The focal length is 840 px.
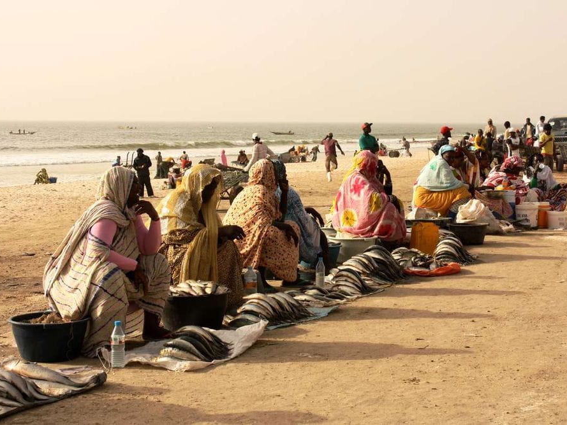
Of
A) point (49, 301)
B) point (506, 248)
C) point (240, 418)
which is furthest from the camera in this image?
point (506, 248)

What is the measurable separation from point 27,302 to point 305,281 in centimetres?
261

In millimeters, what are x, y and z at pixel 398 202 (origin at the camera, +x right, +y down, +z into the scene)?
(1332, -111, 9748)

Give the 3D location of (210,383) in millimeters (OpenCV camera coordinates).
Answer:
(-425, 991, 4879)

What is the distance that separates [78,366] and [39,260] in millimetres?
5000

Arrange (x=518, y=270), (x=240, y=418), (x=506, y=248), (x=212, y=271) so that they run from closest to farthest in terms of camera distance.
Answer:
(x=240, y=418) → (x=212, y=271) → (x=518, y=270) → (x=506, y=248)

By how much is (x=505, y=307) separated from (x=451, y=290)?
0.91 metres

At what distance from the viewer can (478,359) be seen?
5.30m

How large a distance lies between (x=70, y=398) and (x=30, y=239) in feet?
25.8

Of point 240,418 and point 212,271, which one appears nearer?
point 240,418

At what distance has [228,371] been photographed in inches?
202

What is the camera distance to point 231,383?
4.87 metres

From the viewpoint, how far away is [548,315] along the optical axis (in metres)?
6.56

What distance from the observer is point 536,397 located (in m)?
4.49

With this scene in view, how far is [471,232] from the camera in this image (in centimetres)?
1061

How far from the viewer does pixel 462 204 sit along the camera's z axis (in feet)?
36.9

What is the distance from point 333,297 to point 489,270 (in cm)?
231

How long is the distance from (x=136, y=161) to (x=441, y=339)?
13976 mm

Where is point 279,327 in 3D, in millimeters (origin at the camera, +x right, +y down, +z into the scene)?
(-33, 864, 6297)

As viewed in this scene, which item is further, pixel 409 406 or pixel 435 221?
pixel 435 221

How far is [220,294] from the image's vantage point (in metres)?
6.01

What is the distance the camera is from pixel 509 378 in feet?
15.9

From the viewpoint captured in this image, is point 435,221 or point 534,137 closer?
point 435,221
